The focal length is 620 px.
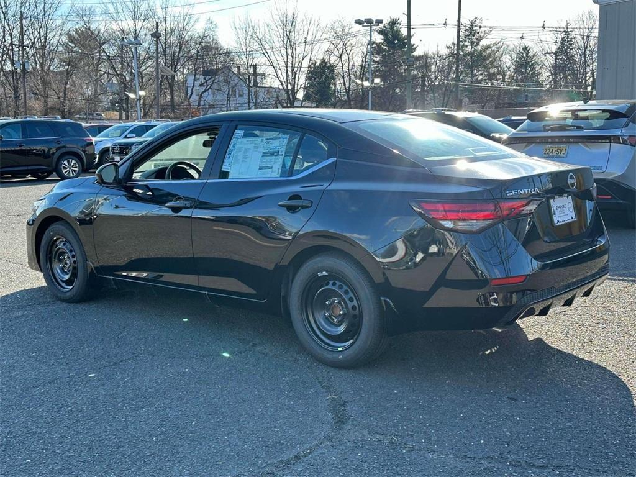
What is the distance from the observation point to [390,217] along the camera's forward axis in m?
3.47

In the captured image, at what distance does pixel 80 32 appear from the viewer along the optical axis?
6131cm

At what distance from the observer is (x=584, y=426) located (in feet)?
10.0

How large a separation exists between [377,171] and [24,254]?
5.46 m

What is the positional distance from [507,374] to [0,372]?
3.12 metres

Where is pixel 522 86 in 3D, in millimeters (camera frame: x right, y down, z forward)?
(22494, -16742, 68812)

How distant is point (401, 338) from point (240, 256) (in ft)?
4.10

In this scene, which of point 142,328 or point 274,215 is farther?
point 142,328

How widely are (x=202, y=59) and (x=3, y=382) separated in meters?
68.9

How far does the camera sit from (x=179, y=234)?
446cm

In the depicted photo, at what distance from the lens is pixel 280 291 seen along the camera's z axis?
403 cm

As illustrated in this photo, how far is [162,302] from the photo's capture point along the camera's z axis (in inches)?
211

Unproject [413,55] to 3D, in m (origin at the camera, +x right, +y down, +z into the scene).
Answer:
(9.90, -18.87, 64.38)

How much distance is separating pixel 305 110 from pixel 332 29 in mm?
58924

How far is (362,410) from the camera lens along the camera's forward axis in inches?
129

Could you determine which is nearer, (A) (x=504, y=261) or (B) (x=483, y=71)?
(A) (x=504, y=261)

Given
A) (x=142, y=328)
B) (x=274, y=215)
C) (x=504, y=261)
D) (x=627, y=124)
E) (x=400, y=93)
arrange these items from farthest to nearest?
1. (x=400, y=93)
2. (x=627, y=124)
3. (x=142, y=328)
4. (x=274, y=215)
5. (x=504, y=261)

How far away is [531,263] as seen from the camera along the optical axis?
11.1 ft

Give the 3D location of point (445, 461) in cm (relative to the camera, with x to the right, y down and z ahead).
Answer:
(57, 99, 277)

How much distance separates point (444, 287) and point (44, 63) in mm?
62110

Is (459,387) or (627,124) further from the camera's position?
(627,124)

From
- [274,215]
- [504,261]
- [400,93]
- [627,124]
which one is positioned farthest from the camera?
[400,93]

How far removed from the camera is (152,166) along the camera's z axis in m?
5.01
